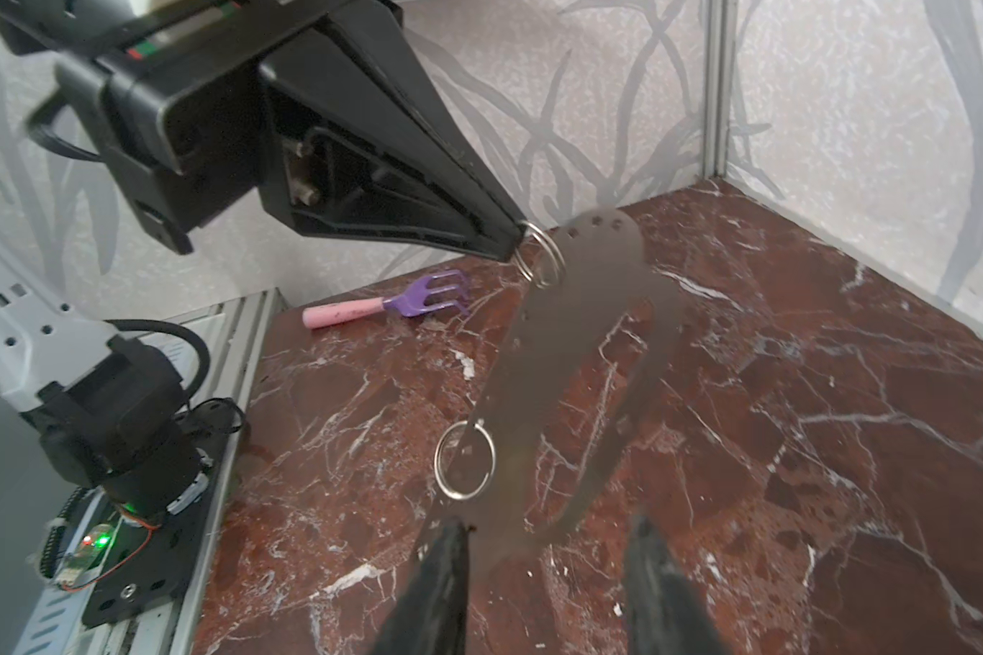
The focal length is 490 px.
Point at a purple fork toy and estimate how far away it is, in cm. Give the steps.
Position in the image: (411, 301)
Edges: (320, 305), (468, 290)
Span in the image = sqrt((468 - 320)**2 + (305 - 290)**2) = 149 px
Physical span ~ 19.3 cm
Distance from the camera = focal length * physical span / span in the image = 490 * 19.3 / 149 = 63.5 cm
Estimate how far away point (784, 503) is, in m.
0.364
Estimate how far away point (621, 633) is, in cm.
31.3
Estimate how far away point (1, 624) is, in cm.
37.6
